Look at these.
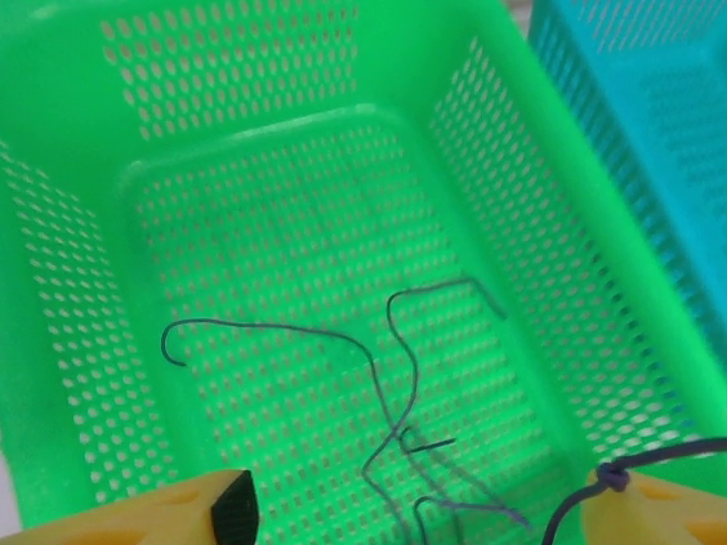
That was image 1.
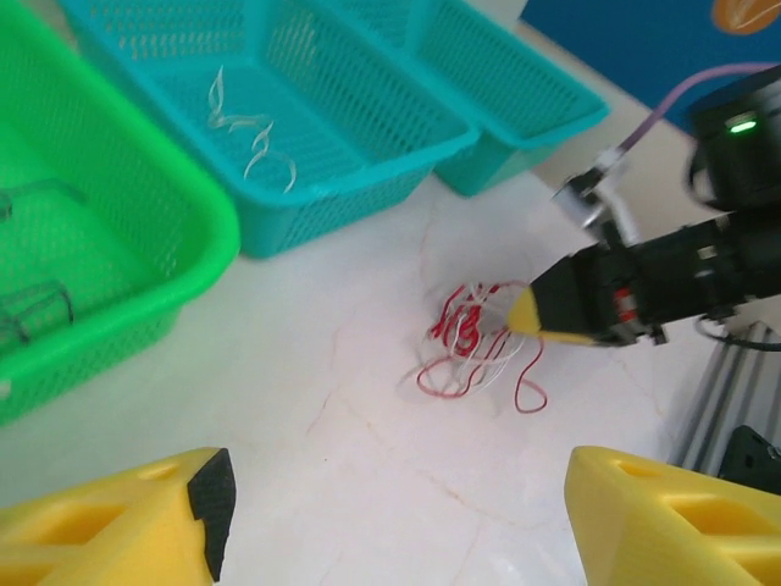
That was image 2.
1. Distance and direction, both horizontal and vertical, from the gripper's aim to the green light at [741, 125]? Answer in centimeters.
18.1 cm to the right, 4.3 cm up
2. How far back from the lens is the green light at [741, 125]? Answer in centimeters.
24.9 cm
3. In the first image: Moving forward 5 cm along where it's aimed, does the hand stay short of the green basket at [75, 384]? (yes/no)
yes
